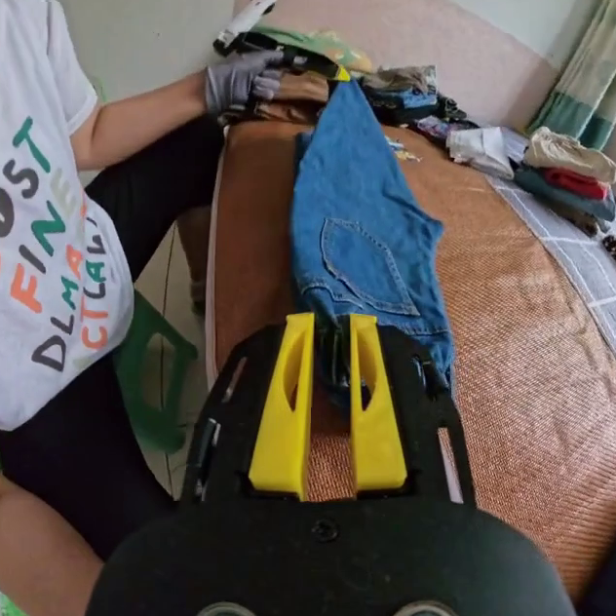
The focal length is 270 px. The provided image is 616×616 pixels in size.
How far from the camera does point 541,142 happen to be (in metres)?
0.841

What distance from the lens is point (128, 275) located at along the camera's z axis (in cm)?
64.0

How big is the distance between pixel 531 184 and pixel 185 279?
1786mm

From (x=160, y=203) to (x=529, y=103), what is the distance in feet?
10.408

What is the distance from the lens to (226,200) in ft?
2.153

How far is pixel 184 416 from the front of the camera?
1.069 meters

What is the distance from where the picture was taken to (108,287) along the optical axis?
21.68 inches

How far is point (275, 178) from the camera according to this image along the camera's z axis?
699 millimetres

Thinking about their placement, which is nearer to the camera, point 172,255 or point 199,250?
point 199,250

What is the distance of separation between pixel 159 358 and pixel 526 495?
1.430 meters

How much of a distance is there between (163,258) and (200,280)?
1.823ft

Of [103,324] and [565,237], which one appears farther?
[565,237]

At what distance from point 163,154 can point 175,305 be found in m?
0.845

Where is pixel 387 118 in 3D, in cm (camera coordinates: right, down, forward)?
(34.4, -89.8, 108.4)

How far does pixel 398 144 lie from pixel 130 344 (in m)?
1.165

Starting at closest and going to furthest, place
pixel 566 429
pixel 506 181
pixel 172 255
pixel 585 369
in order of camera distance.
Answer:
1. pixel 566 429
2. pixel 585 369
3. pixel 506 181
4. pixel 172 255

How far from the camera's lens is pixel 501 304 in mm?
520

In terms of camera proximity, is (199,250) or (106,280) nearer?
(106,280)

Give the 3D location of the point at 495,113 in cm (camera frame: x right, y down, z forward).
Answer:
(165.5, -184.9, 178.0)

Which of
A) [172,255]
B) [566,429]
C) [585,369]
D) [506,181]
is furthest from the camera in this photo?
[172,255]

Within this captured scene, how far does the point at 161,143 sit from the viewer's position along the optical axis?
0.702m

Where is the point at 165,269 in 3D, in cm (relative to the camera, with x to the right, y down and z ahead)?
(-84.6, -22.9, 151.5)

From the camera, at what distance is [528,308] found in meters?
0.522
